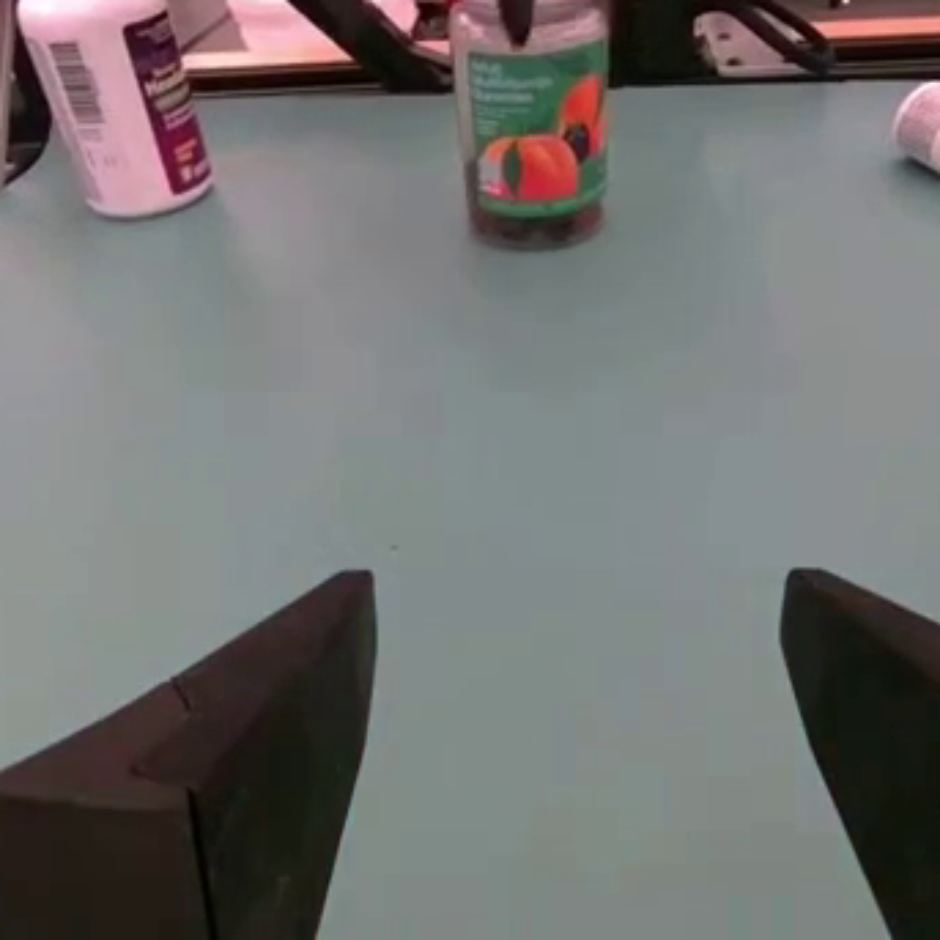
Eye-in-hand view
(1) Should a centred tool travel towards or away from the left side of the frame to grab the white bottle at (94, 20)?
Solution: towards
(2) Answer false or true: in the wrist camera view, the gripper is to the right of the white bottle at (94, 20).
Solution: true
